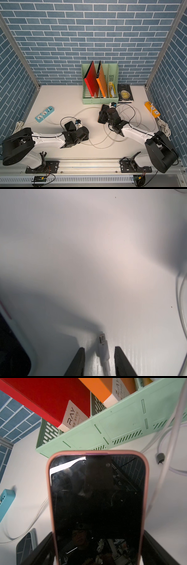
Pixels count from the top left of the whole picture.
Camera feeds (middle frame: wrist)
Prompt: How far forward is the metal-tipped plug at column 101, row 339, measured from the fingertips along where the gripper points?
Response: Around 0.4 inches.

